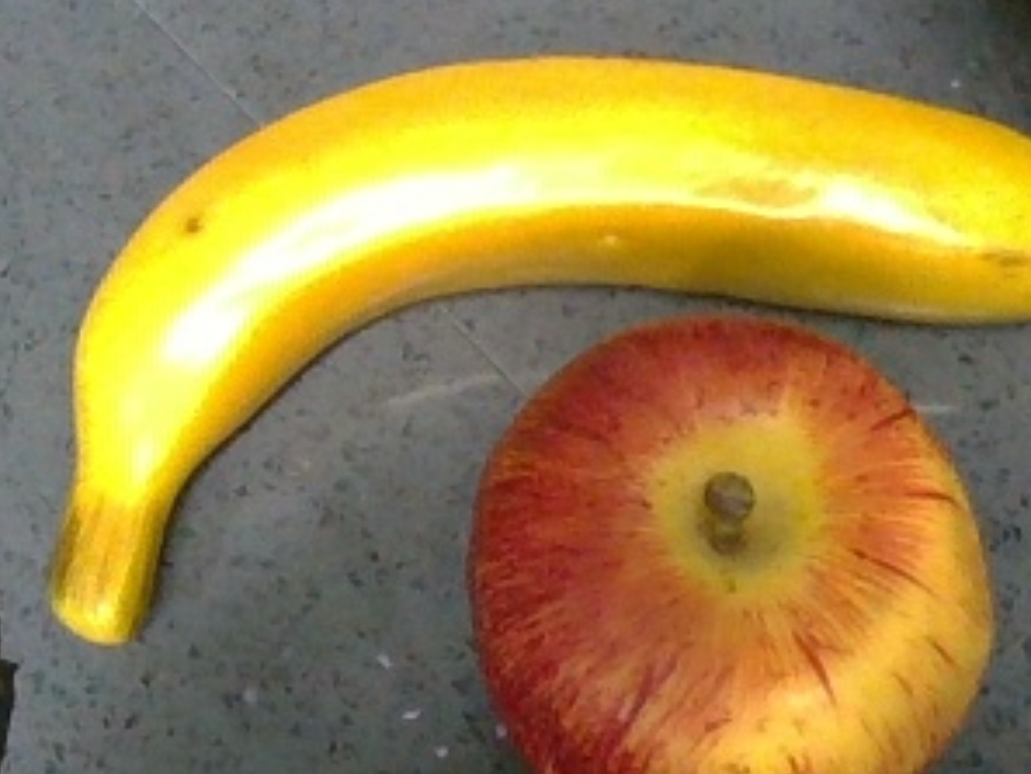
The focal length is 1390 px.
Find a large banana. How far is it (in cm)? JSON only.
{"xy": [529, 171], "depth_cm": 23.6}
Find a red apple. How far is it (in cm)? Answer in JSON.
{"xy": [727, 564], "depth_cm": 17.2}
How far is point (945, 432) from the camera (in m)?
0.241
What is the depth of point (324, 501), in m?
0.251
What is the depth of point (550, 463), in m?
0.179
